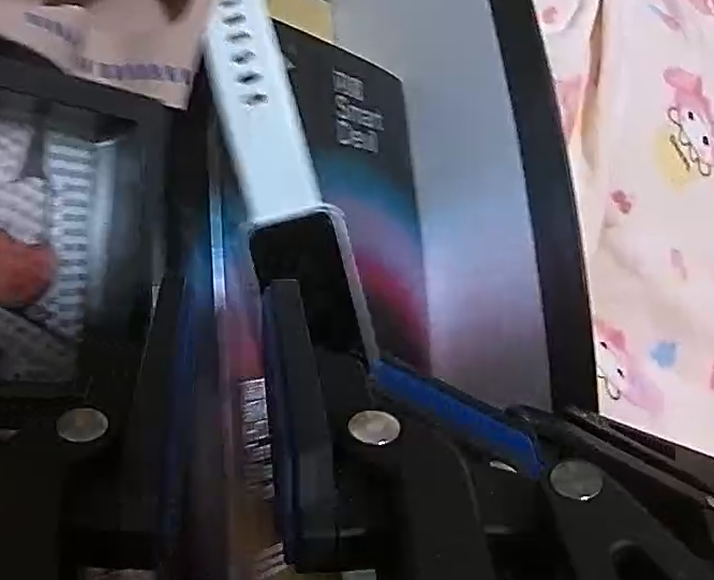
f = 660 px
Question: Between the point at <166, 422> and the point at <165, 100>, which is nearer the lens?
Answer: the point at <166, 422>

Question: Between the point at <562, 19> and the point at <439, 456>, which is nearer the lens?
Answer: the point at <439, 456>

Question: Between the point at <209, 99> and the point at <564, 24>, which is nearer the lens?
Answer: the point at <209, 99>

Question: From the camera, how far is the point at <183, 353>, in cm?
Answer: 9.8 centimeters

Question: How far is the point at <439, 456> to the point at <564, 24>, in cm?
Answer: 38.7 centimeters

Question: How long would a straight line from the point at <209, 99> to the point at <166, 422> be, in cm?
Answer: 8.6 centimeters

